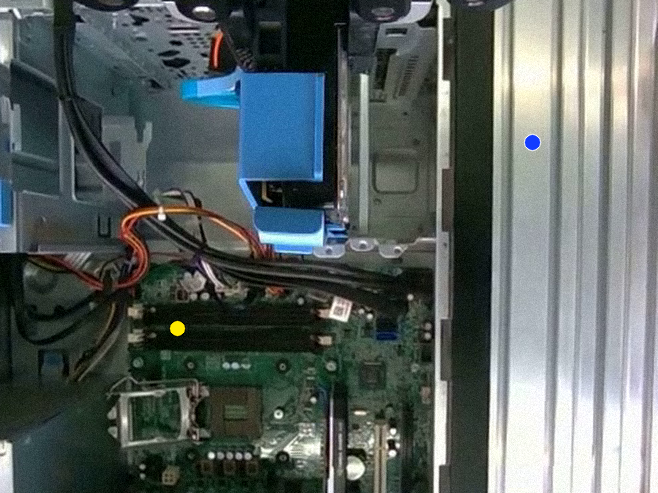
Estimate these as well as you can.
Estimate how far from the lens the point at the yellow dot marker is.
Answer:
That's 16.9 in.
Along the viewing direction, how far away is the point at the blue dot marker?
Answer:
About 17.0 in.
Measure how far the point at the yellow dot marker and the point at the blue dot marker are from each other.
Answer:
It's about 12.7 in.
